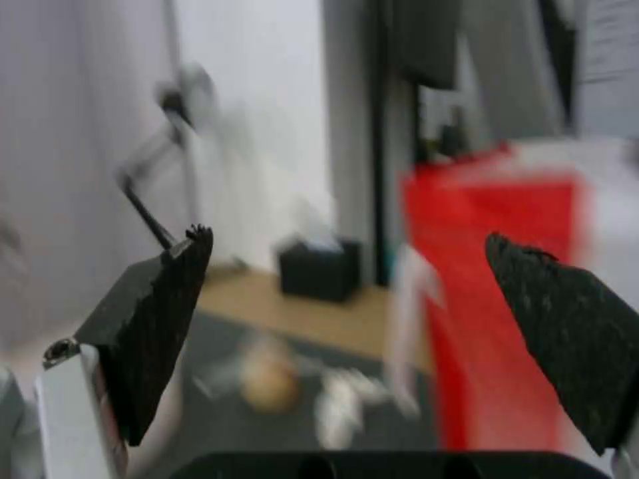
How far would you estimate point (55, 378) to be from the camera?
0.210 ft

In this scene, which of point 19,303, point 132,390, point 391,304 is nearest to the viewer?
point 132,390

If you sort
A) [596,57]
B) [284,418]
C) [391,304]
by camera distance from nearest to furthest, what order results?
[284,418] < [391,304] < [596,57]

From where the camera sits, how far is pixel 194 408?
0.498 meters

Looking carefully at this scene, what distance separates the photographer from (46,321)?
1023mm

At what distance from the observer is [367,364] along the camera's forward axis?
56.5 cm

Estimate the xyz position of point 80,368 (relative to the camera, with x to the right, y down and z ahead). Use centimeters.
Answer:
(-4.9, 2.0, 6.5)

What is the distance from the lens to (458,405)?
20.3 centimetres

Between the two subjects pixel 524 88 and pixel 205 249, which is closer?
pixel 205 249

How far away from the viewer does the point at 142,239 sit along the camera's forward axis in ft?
4.155

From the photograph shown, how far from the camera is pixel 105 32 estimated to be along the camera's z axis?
110.5 centimetres

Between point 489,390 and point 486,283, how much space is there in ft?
0.151

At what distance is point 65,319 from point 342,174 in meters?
0.994

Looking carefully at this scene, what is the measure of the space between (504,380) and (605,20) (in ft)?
9.349

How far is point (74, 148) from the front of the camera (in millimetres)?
1101

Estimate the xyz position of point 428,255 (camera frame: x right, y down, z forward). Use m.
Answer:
(0.070, 0.009, 0.209)

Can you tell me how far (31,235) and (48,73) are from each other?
0.388 m

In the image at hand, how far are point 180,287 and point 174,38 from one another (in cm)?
113.3

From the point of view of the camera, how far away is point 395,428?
17.26 inches

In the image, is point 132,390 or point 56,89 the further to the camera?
point 56,89

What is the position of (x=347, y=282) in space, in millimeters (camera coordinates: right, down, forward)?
(66, 78, 762)

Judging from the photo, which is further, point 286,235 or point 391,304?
point 286,235

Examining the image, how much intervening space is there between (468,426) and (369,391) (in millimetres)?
312
